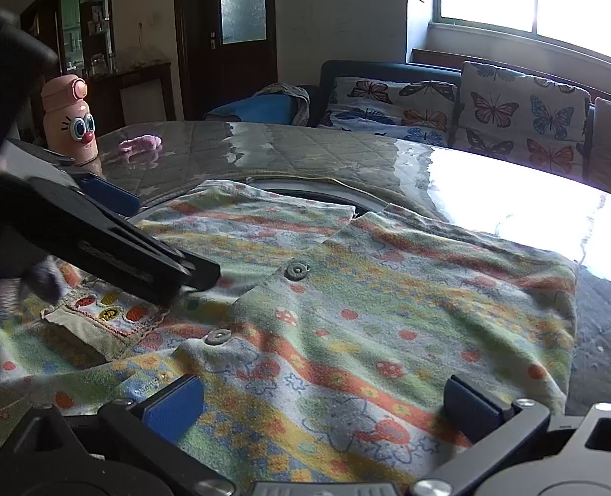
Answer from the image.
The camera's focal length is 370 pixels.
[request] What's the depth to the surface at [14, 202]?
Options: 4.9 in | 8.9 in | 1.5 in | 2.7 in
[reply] 4.9 in
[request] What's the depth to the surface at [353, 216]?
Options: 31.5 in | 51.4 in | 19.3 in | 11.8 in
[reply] 11.8 in
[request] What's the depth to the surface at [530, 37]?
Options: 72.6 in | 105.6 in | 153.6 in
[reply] 72.6 in
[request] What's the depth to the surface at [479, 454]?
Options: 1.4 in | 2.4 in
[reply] 2.4 in
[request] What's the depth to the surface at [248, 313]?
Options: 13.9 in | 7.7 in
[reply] 7.7 in
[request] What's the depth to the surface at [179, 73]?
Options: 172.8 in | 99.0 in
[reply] 99.0 in
